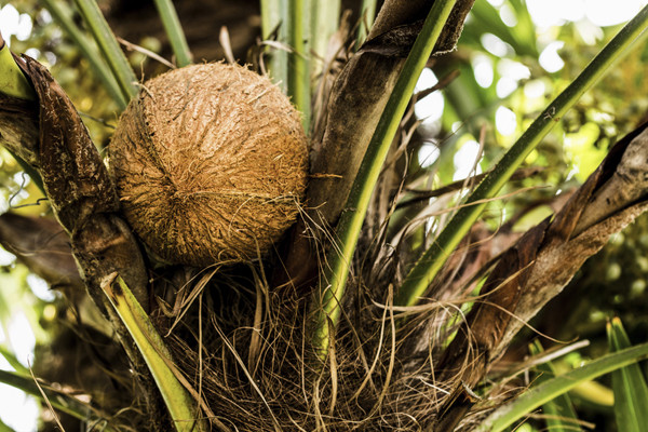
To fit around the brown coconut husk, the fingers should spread 13 centimeters.
